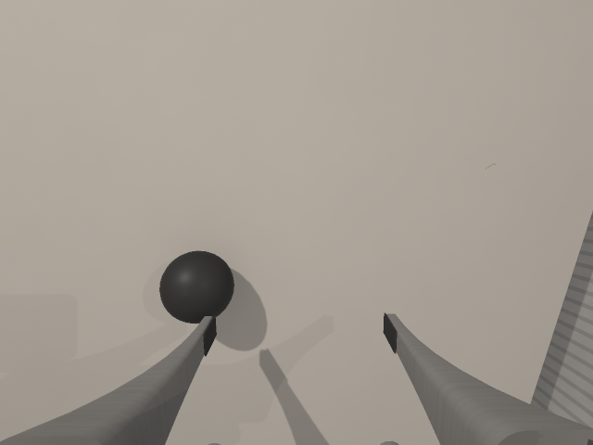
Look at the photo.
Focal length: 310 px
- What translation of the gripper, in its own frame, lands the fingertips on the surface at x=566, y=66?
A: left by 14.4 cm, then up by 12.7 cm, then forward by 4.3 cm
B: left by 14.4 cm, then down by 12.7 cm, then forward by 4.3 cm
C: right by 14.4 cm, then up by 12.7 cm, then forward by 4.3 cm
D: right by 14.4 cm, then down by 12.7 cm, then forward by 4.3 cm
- C
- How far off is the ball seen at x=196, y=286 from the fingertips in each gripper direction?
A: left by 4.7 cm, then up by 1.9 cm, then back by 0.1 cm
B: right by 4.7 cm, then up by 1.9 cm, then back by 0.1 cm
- A
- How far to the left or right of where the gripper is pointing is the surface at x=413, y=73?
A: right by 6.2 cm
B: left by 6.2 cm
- A
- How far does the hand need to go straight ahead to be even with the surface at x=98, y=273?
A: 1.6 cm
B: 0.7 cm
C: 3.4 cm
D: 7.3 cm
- C
